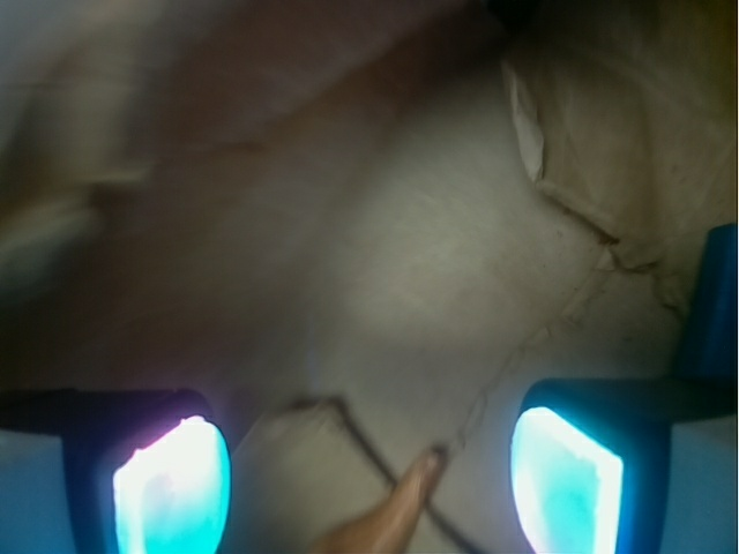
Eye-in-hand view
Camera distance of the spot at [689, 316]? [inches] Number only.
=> 4.1
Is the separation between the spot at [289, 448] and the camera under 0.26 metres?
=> yes
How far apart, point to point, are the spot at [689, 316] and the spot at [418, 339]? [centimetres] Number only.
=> 8.1
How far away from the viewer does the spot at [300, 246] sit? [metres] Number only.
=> 0.136
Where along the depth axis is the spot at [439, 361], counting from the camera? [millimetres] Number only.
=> 127
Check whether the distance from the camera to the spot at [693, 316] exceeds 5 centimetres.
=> yes
